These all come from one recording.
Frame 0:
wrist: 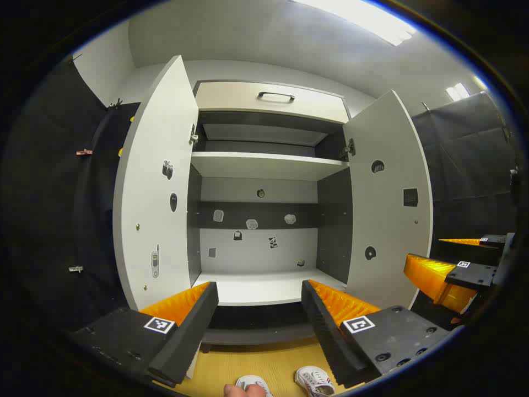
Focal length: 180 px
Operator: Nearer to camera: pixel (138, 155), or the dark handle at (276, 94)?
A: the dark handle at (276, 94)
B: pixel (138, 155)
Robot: B: pixel (138, 155)
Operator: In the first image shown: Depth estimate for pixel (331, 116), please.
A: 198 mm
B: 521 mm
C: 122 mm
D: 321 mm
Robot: B: 521 mm
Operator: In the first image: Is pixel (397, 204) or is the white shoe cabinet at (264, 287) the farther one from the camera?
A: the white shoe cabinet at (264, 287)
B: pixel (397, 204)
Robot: A: the white shoe cabinet at (264, 287)
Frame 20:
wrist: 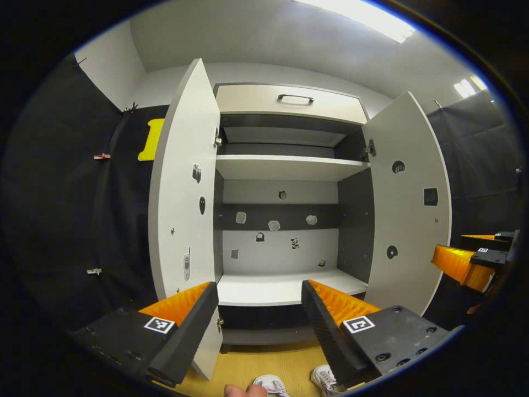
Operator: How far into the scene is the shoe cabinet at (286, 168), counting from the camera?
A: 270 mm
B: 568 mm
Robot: B: 568 mm
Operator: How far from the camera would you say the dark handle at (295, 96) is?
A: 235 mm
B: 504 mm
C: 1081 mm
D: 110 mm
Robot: B: 504 mm
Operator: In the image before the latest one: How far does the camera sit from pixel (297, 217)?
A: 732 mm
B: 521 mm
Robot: A: 732 mm
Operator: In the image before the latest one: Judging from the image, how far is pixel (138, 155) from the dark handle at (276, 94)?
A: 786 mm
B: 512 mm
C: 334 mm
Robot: B: 512 mm
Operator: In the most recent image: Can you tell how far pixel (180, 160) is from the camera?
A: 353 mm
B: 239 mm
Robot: B: 239 mm
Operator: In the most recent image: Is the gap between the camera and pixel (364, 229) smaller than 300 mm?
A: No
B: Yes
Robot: A: No
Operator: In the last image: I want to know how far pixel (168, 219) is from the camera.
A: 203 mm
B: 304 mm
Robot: A: 203 mm
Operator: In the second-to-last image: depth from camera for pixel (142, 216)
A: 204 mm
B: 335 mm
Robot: A: 204 mm
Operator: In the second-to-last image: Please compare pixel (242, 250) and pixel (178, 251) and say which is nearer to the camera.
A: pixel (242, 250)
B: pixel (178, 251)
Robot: B: pixel (178, 251)
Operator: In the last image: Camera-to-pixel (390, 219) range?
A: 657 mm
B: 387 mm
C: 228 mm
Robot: B: 387 mm
